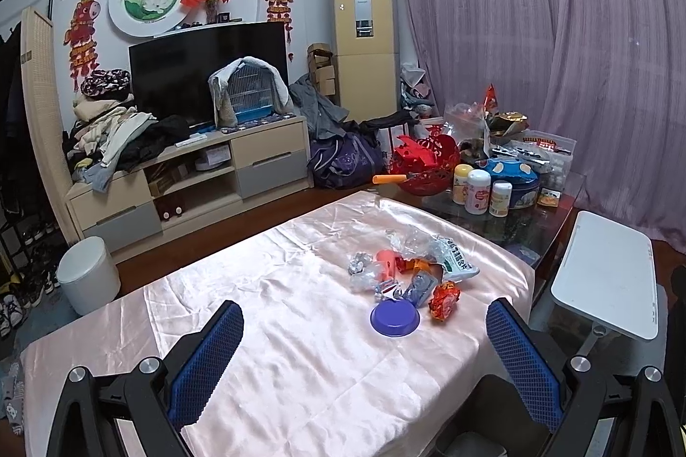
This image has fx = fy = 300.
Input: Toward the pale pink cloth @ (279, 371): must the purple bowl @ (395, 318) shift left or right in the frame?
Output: left
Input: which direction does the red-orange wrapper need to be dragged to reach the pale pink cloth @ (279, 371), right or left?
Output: left
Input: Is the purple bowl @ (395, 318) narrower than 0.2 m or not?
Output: yes
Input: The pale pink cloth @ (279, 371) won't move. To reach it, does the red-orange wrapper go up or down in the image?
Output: down
